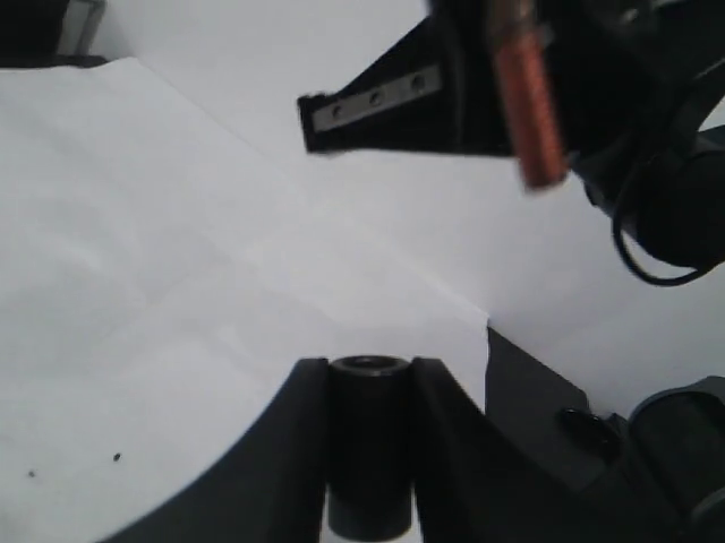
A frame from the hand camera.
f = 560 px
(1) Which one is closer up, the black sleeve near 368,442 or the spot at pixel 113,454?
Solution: the black sleeve near 368,442
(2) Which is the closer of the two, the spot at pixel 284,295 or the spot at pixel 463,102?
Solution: the spot at pixel 463,102
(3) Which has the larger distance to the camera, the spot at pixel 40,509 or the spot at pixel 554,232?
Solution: the spot at pixel 554,232
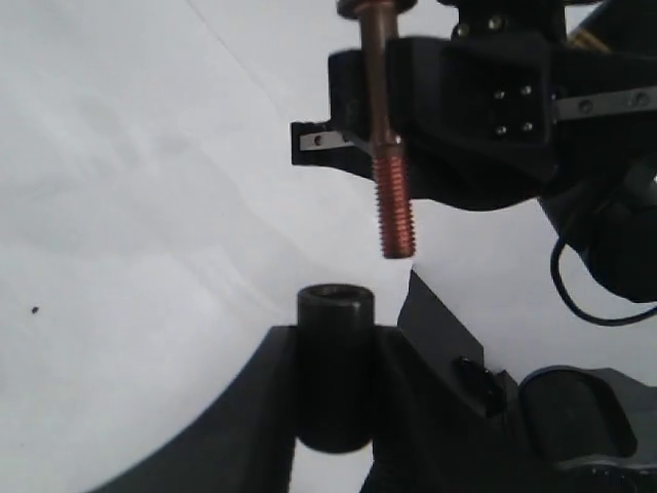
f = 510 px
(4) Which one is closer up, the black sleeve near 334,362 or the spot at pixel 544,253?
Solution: the black sleeve near 334,362
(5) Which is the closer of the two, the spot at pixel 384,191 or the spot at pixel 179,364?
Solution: the spot at pixel 384,191
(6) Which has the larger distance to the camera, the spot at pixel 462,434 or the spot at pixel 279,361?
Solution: the spot at pixel 279,361
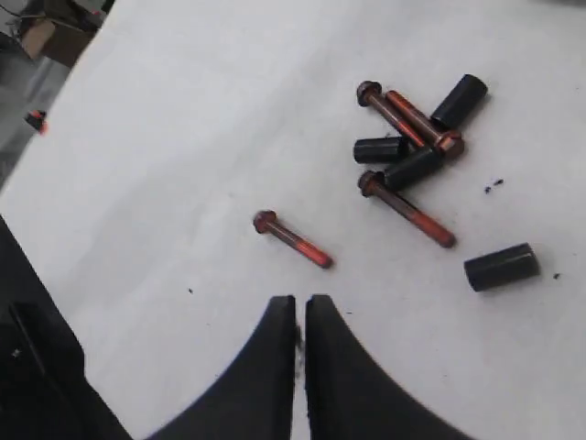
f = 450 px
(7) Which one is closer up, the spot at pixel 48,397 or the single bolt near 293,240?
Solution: the single bolt near 293,240
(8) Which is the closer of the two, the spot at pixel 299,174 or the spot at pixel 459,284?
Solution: the spot at pixel 459,284
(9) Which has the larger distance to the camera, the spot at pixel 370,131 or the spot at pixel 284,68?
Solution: the spot at pixel 284,68
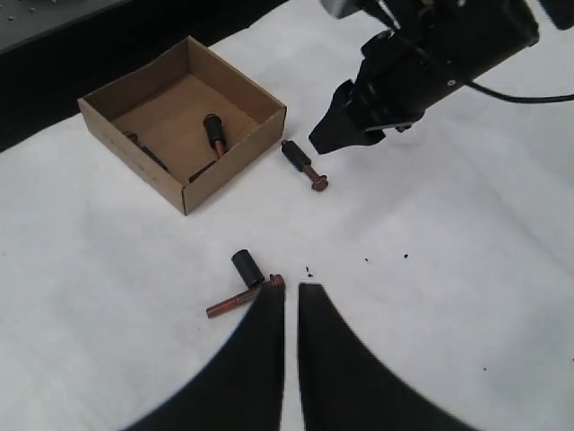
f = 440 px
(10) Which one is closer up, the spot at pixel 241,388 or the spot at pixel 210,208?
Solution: the spot at pixel 241,388
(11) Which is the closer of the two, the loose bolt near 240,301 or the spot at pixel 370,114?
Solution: the spot at pixel 370,114
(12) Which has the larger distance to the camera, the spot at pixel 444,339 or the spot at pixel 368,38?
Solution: the spot at pixel 368,38
